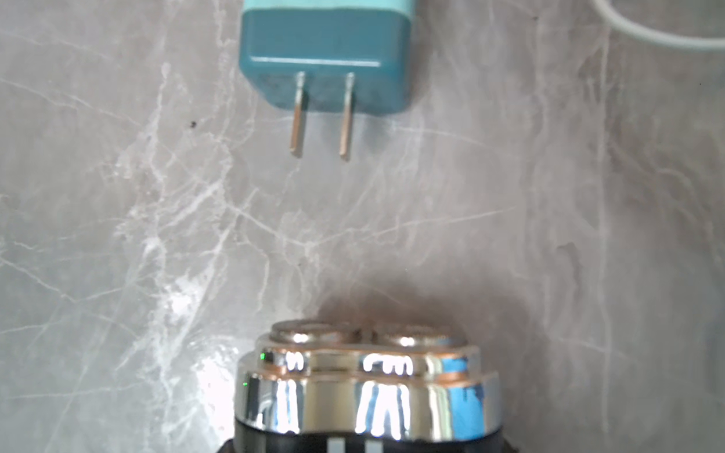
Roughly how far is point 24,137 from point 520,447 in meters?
0.174

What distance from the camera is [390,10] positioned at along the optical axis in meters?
0.089

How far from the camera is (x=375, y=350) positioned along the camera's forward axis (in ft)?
0.236

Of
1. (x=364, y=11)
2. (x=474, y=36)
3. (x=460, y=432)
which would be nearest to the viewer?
(x=460, y=432)

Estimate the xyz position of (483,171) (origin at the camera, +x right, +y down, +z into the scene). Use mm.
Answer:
(33, -14, 107)

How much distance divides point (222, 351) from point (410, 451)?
6.5cm

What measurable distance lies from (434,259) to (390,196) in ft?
0.067

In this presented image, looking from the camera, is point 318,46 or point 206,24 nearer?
point 318,46

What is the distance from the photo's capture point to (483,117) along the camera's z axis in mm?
109

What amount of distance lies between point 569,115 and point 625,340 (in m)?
0.056

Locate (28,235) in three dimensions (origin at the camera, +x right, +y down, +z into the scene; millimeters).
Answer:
(-106, 3, 125)

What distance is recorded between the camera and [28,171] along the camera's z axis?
0.128 metres

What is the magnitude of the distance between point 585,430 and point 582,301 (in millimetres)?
30

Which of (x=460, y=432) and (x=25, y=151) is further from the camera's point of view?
(x=25, y=151)

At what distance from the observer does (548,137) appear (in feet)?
0.347

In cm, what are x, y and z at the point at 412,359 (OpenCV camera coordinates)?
(0.9, 2.3, 7.0)

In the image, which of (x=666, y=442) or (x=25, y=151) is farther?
(x=25, y=151)

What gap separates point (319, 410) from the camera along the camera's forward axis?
0.069m

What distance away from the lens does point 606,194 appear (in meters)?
0.102

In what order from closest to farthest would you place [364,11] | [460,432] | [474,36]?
1. [460,432]
2. [364,11]
3. [474,36]

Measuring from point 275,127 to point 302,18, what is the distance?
3.3 cm

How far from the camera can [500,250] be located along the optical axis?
104mm

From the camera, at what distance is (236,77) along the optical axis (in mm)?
121
